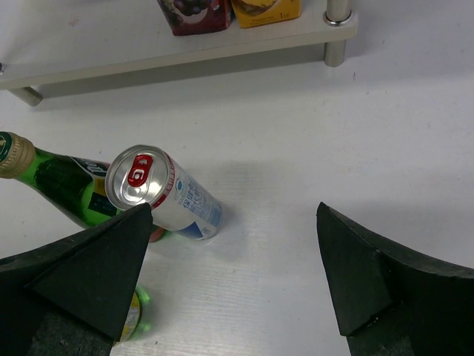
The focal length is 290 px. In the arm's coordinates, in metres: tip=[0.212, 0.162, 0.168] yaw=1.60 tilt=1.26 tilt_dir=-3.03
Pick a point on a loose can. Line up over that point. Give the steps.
Loose can: pixel (167, 194)
Spot straight below the gripper: (278, 251)
Error right in the image ≈ -0.059 m
Error up in the image ≈ 0.025 m
Image right, in the arm's axes = (cos(yaw), sin(yaw)) = (cos(1.60), sin(1.60)) = (-0.029, 1.000)
Image up, in the arm's axes = (-sin(yaw), cos(yaw)) = (-1.000, -0.029)
Move = error right · image right + error up · image up = -0.059 · (-0.029, 1.000) + 0.025 · (-1.000, -0.029) = (-0.023, -0.060) m
Goal = tip + move = (0.212, 0.162) + (-0.023, -0.060) = (0.189, 0.102) m
Length of the move = √((-0.023)² + (-0.060)²) = 0.064 m
Lined up to begin with (within 0.02 m)? 0.064 ≥ 0.02, so no
